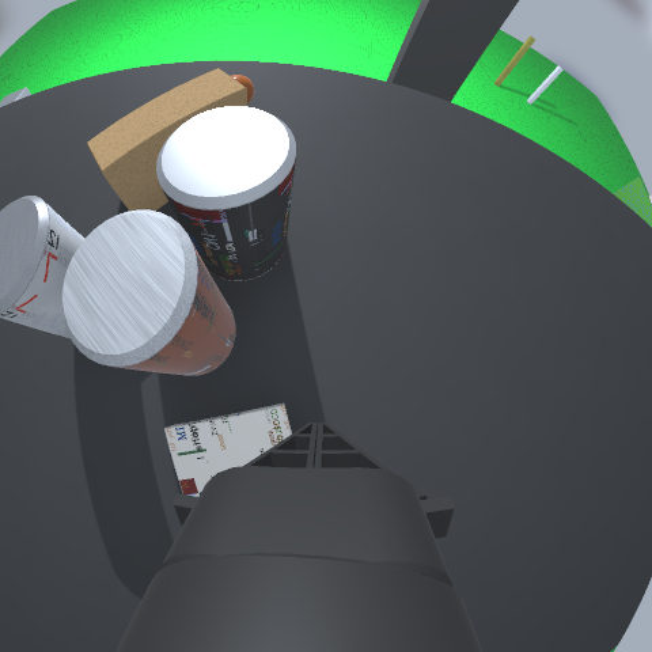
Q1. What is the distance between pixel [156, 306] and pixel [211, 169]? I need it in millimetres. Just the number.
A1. 72

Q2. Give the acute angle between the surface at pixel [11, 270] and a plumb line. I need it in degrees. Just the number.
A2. 90

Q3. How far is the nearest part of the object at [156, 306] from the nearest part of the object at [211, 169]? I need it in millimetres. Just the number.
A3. 12

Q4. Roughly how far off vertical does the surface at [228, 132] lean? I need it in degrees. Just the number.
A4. 90

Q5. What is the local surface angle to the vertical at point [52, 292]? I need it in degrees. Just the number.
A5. 0

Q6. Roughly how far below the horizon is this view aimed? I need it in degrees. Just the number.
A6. 76

